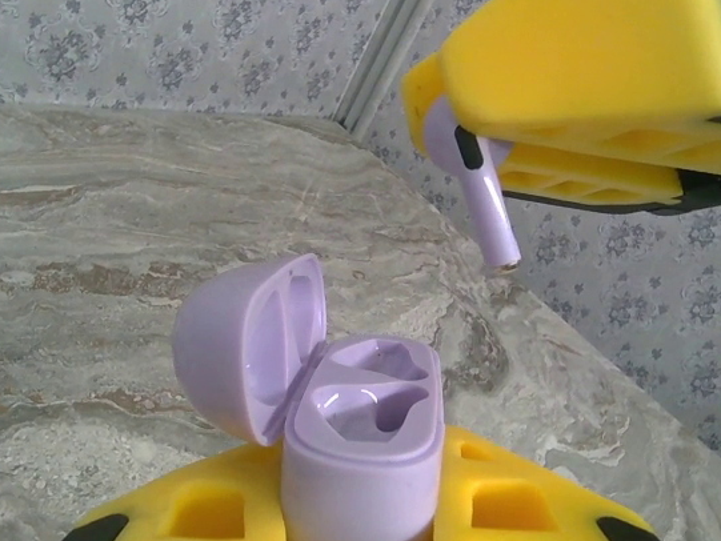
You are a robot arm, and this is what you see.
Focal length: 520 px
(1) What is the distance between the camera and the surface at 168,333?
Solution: 33.0 centimetres.
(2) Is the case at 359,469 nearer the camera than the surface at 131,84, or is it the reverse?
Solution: The case at 359,469.
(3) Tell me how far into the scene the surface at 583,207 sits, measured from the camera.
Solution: 13.0 centimetres.
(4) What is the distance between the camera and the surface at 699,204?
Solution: 11.9 centimetres.
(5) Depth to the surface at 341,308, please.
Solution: 43.3 centimetres.
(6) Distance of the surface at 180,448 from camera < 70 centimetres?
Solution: Yes.
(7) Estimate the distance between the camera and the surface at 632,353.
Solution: 64.6 centimetres.
